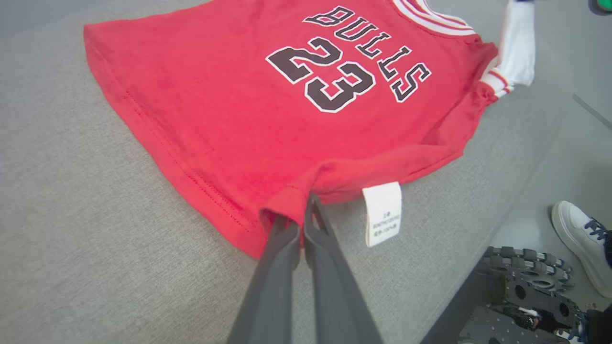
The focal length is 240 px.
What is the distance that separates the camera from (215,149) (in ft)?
0.602

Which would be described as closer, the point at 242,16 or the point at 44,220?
the point at 44,220

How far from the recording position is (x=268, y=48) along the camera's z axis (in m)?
0.244

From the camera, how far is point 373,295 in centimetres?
17.1

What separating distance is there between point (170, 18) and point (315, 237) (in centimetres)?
28.0

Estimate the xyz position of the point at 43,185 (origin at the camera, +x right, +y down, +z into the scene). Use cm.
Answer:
(-17.9, 1.2, 15.4)

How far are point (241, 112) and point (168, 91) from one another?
65 millimetres

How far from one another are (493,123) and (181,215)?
340 mm

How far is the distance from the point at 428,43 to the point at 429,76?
0.064 m

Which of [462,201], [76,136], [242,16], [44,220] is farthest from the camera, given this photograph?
[242,16]

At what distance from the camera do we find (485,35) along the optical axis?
37.6cm

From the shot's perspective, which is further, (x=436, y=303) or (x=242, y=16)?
(x=242, y=16)

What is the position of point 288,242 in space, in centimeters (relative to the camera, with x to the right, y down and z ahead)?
(-0.5, 2.4, 7.4)

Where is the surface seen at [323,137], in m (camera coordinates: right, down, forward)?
(0.016, -0.025, 0.208)

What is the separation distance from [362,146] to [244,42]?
0.164 m

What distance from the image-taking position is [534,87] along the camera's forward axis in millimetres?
334

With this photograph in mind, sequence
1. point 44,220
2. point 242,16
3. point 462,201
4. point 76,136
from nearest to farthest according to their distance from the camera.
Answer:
point 44,220 < point 76,136 < point 462,201 < point 242,16

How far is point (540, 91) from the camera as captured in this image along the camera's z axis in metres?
0.334

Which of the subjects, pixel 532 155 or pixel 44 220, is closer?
pixel 44 220

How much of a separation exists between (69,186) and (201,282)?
0.113 meters

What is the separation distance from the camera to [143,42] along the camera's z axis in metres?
0.215

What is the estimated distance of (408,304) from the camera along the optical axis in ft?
0.578

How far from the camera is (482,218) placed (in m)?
0.223
